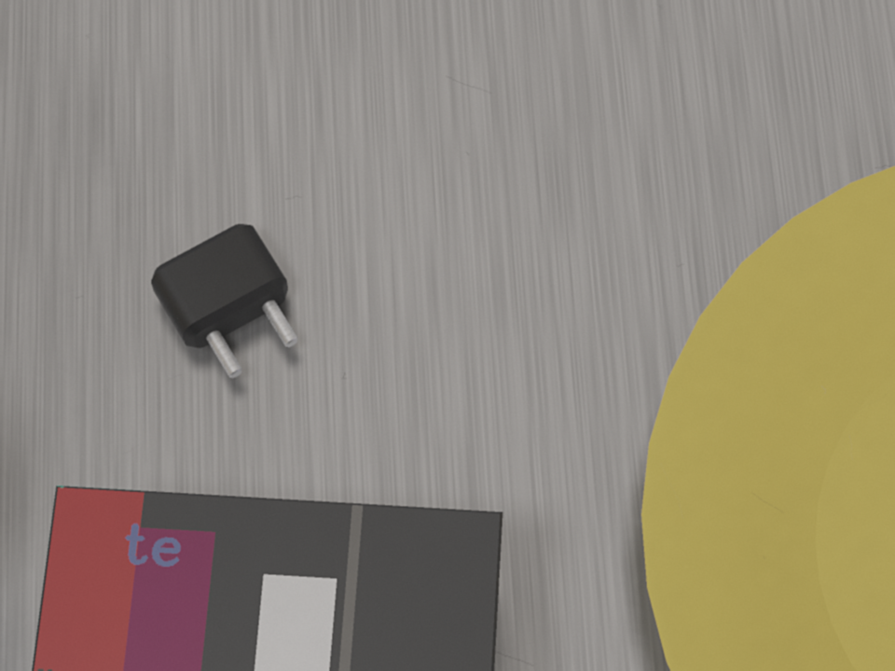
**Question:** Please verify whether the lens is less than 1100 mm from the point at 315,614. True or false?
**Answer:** True

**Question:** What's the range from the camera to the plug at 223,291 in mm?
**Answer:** 651 mm

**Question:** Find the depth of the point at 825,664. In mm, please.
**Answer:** 622 mm

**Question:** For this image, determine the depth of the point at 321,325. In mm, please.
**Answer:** 666 mm

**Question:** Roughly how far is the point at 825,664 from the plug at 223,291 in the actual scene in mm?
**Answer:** 205 mm

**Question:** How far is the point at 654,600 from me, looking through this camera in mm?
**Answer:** 611 mm

